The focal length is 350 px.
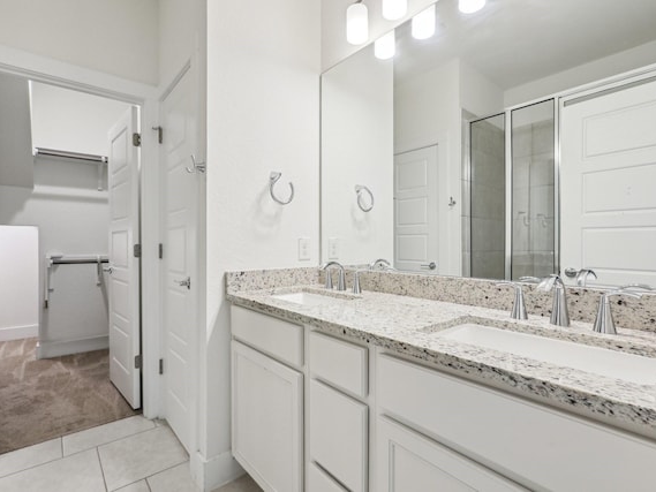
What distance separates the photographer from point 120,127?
7.70ft

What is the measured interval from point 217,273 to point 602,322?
1385 millimetres

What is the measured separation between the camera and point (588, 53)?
3.53ft

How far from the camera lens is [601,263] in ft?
3.42

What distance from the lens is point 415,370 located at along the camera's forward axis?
83cm

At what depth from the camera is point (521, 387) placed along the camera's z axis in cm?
64

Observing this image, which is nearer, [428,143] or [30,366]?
[428,143]

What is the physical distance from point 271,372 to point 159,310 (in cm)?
115

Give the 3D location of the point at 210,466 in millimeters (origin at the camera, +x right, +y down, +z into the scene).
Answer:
(-521, 976, 1566)

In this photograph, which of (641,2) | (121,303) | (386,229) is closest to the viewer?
(641,2)

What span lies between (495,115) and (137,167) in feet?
6.40

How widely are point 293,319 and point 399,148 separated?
3.18 feet

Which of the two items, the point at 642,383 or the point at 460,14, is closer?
the point at 642,383

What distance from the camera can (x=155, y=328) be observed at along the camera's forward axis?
2.13 meters

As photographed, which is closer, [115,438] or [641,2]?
[641,2]

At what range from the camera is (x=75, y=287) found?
3471 millimetres

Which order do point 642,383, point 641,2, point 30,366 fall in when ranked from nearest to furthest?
point 642,383 < point 641,2 < point 30,366

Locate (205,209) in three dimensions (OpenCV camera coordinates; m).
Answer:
(-0.54, -0.16, 1.55)

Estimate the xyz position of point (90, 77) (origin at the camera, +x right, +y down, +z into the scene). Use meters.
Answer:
(-1.29, -0.92, 1.92)

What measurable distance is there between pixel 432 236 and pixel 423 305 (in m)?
0.35

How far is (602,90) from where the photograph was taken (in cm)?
104

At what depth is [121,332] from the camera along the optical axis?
2.37 m

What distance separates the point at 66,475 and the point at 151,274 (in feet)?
3.37
